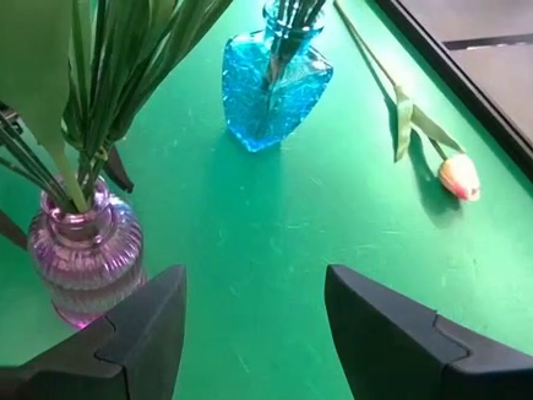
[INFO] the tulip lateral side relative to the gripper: right
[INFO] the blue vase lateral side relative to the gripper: right
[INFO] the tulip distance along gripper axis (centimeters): 27.1
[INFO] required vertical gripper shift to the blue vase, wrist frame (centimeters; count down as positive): -4.9
